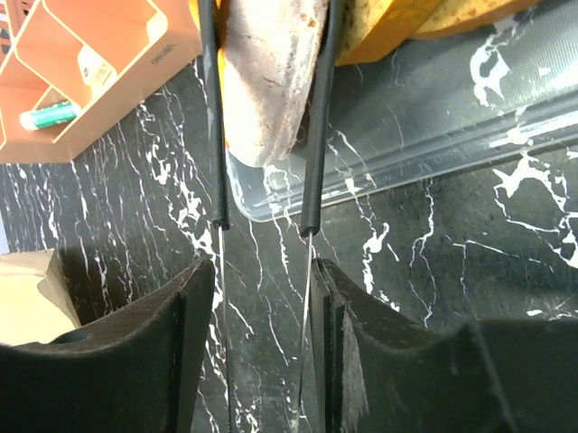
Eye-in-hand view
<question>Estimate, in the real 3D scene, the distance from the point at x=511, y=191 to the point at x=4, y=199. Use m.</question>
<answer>Roughly 0.843 metres.</answer>
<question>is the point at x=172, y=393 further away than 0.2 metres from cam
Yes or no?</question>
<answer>No.</answer>
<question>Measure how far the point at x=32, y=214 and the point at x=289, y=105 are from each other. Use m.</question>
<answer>Roughly 0.624 metres.</answer>
